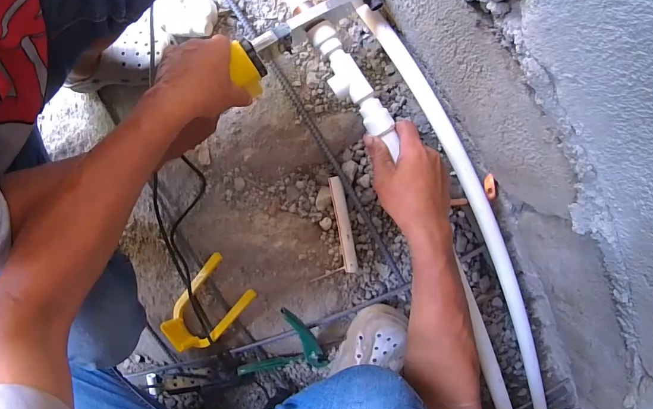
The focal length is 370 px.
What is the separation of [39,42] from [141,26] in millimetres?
330

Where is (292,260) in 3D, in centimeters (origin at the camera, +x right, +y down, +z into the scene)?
(-5.4, 9.0, 59.1)

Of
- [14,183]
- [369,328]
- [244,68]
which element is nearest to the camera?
[14,183]

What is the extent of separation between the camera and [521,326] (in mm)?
495

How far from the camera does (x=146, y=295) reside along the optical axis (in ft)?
2.006

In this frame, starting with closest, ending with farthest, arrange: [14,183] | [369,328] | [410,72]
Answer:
1. [14,183]
2. [410,72]
3. [369,328]

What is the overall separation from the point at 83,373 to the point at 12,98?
369 millimetres

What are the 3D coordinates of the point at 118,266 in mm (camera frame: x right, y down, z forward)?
(-223, 75, 351)

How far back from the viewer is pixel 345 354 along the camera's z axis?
586mm

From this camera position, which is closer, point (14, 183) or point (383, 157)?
point (14, 183)

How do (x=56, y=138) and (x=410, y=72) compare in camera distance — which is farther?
(x=56, y=138)

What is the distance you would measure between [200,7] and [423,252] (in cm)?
47.9

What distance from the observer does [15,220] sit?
223 mm

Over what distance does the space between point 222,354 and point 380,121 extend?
46.2cm

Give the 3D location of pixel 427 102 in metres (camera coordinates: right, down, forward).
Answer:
(0.137, -0.127, 0.457)

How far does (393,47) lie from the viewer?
0.445m

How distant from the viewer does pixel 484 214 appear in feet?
1.546

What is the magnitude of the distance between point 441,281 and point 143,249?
0.514 meters

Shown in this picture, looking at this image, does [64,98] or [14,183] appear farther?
[64,98]

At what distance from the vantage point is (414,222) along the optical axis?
0.376 metres

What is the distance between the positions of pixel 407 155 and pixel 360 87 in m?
0.098

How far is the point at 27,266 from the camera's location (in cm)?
19.0

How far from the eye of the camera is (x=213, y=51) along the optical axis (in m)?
0.340
